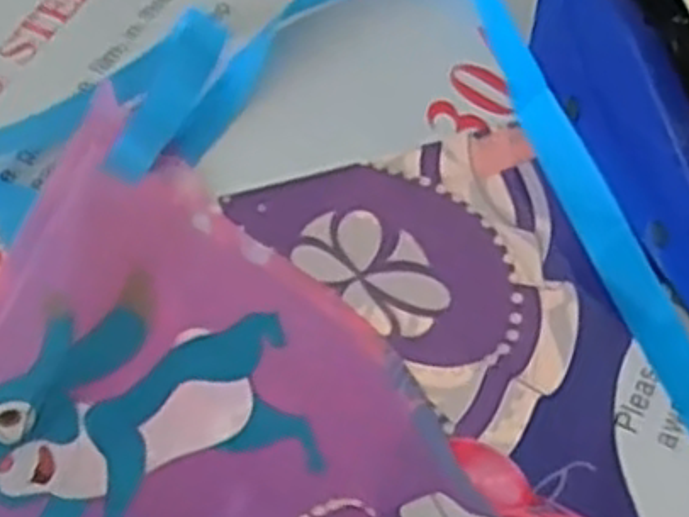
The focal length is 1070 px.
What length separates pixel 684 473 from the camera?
0.472 m

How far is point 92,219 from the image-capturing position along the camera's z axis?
0.561 m

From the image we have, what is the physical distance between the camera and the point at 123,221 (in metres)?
0.560

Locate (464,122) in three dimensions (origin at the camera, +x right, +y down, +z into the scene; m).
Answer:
(0.067, -0.075, 0.603)

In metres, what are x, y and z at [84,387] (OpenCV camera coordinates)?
(-0.121, 0.061, 0.508)

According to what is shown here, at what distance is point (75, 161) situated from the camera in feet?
1.906

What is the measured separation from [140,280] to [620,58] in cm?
26.0

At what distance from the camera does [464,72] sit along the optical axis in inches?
24.53

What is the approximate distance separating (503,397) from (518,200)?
0.390ft

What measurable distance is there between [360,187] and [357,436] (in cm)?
15.1

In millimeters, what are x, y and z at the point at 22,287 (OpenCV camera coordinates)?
(-155, 15, 537)

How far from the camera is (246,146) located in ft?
1.945

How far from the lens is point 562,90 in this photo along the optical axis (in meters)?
0.581

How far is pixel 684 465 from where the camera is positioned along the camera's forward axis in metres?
0.475

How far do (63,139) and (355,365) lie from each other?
0.673ft

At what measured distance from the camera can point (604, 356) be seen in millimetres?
510
